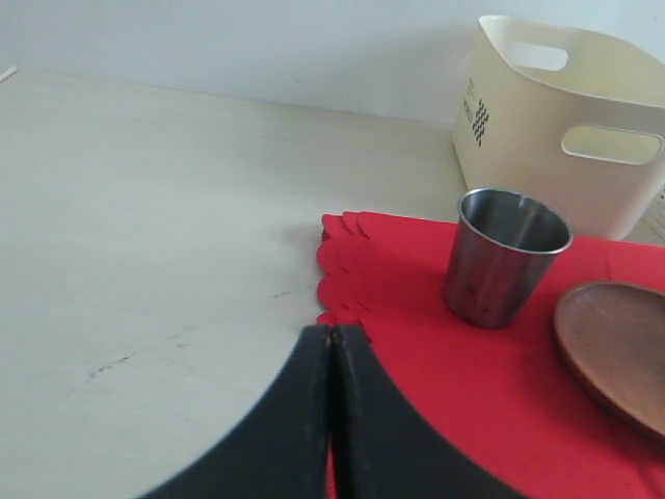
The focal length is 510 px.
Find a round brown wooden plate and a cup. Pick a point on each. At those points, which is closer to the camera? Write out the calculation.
Round brown wooden plate: pixel (608, 322), depth: about 36.2 cm
Cup: pixel (504, 248), depth: about 30.7 cm
Depths: 30.7 < 36.2
Closer to the camera: cup
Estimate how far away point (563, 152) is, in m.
0.407
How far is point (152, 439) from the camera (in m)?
0.268
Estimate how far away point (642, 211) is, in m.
0.441
